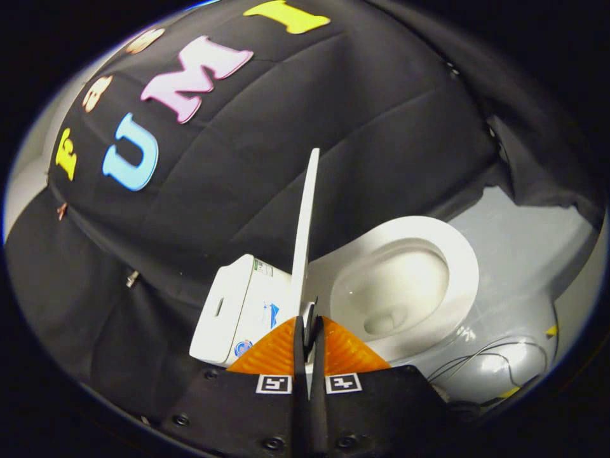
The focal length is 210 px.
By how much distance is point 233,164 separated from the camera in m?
0.640

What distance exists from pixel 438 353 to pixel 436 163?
72.7cm

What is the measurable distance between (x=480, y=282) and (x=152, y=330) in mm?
1441

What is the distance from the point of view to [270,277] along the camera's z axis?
55.5 centimetres

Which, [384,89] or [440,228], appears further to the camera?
[384,89]

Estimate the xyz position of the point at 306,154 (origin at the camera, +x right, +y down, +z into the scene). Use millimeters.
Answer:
(4, -272, 623)

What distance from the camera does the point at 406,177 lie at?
65.6cm

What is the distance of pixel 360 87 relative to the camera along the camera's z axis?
47.1 cm

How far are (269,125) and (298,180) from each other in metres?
0.234

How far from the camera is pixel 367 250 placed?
46.9 cm

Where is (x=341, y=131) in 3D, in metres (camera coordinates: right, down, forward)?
(0.110, -0.346, 0.571)

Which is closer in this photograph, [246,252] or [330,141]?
[330,141]

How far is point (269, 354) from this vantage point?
0.293ft

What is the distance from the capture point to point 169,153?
0.599 metres

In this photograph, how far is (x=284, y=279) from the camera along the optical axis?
0.586 metres

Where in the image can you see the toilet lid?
(305, 235)

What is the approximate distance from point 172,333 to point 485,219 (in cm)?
159.2

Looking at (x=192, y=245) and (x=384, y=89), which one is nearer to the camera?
(x=384, y=89)
